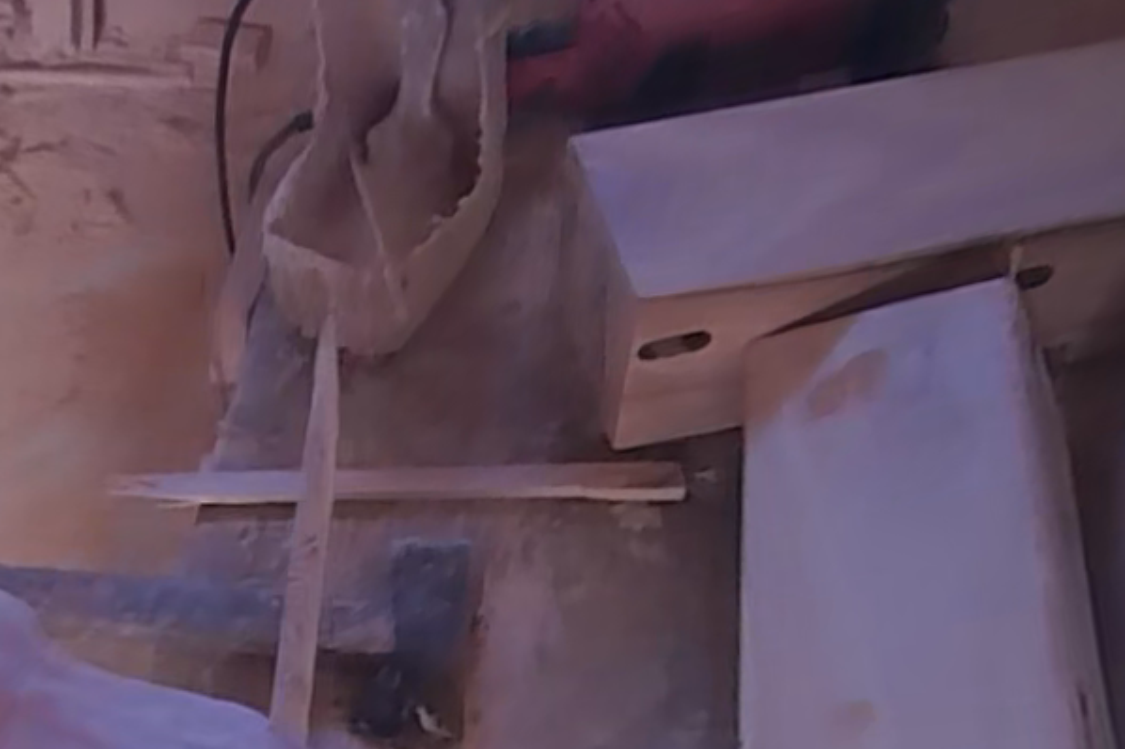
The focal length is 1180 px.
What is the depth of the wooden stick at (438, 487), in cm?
61.4
